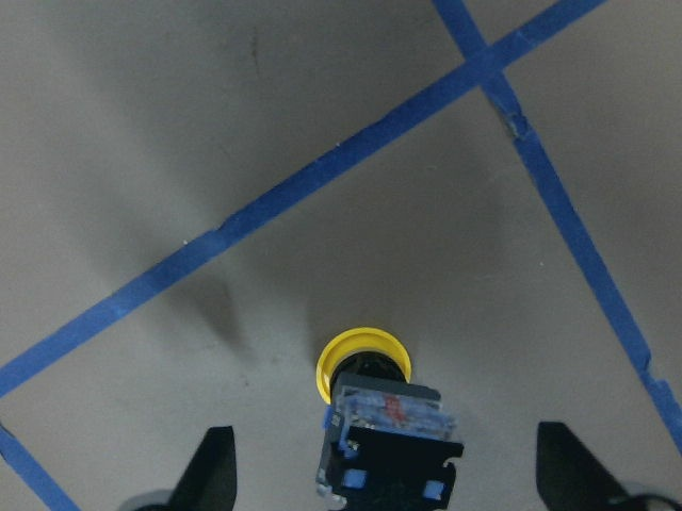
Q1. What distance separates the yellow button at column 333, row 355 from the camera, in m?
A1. 0.200 m

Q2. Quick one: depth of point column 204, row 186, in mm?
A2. 186 mm

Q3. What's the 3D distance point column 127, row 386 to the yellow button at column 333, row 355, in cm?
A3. 8.3 cm

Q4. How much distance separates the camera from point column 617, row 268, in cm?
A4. 20.6 cm

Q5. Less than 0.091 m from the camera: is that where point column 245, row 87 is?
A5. no

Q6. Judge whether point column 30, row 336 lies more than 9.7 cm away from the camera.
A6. yes

